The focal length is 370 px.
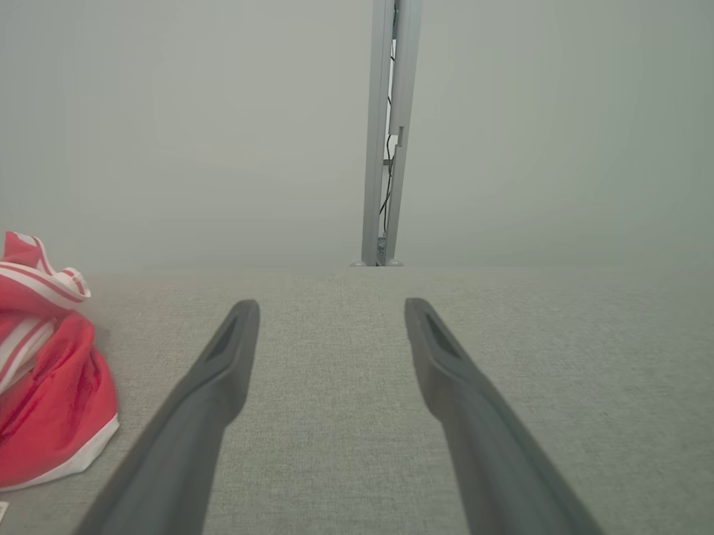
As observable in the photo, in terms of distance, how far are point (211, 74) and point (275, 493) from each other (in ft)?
1.971

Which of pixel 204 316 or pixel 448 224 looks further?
pixel 448 224

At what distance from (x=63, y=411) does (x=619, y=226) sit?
0.910 m

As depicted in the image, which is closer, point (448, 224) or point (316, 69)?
point (316, 69)

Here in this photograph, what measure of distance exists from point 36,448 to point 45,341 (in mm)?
85

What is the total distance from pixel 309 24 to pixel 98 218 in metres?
0.517

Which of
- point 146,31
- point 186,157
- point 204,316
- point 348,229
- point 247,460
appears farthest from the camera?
point 348,229

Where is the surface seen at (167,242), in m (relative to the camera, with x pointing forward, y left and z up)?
(0.704, 0.371, 0.048)

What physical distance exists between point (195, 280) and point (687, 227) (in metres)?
0.939

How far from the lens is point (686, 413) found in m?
0.255

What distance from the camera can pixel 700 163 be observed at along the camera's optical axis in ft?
2.319

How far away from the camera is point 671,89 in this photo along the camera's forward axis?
64.1 cm

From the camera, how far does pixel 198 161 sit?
0.634 meters

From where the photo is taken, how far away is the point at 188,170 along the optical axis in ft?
2.101

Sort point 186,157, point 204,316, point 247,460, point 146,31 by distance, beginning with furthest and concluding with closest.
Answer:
point 186,157, point 146,31, point 204,316, point 247,460

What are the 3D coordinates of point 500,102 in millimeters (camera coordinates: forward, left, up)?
(639, -245, 283)

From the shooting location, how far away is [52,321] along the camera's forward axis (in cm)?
25.6

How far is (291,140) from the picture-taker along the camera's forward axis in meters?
0.631

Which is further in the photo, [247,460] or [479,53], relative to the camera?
[479,53]

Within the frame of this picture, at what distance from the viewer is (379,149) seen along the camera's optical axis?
65.6 centimetres

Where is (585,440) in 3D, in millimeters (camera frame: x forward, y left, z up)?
(233, -140, -106)

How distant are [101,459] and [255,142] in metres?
0.534

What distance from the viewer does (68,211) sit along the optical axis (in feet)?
2.154
